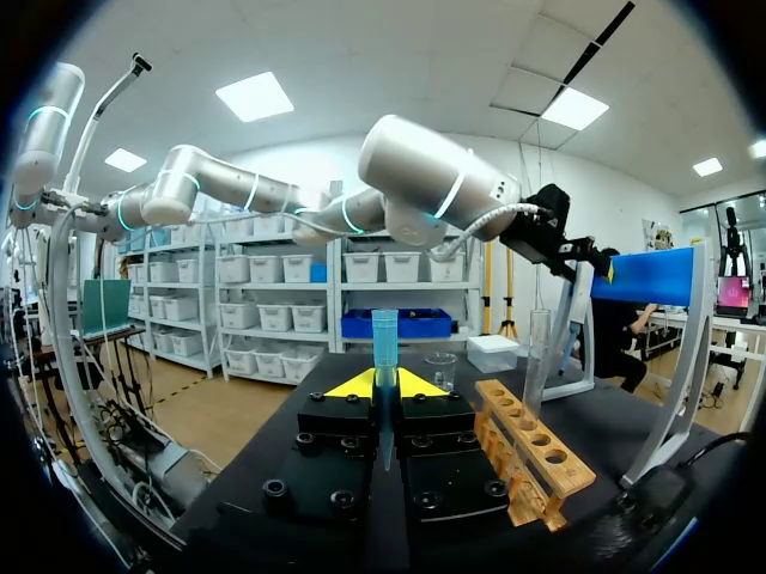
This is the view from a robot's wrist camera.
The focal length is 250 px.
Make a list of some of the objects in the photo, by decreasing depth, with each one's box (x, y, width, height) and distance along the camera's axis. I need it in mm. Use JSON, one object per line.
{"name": "white storage bin", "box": [170, 331, 32, 25], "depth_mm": 2075}
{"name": "white storage bin", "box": [164, 297, 35, 23], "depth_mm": 2045}
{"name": "white storage bin", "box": [282, 255, 32, 28], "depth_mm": 2033}
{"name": "white storage bin", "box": [291, 304, 36, 28], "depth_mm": 2024}
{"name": "blue storage bin", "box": [310, 263, 17, 20], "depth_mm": 2024}
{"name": "white storage bin", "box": [257, 304, 35, 28], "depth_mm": 2008}
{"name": "white storage bin", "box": [249, 255, 33, 28], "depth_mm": 2005}
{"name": "white storage bin", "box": [220, 303, 40, 26], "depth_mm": 1978}
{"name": "white storage bin", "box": [344, 252, 35, 31], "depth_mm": 1977}
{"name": "white metal shelf", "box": [220, 328, 109, 14], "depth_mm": 1968}
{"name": "white storage bin", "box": [225, 343, 32, 32], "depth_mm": 1951}
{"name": "white storage bin", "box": [384, 252, 36, 31], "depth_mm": 1943}
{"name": "white storage bin", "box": [254, 343, 32, 35], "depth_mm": 1943}
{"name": "white storage bin", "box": [219, 255, 31, 28], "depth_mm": 1919}
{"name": "white storage bin", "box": [428, 252, 38, 30], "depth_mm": 1915}
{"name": "white storage bin", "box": [281, 346, 42, 37], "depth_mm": 1910}
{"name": "blue storage bin", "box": [341, 309, 110, 31], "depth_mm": 1862}
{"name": "white storage bin", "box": [467, 335, 54, 38], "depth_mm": 560}

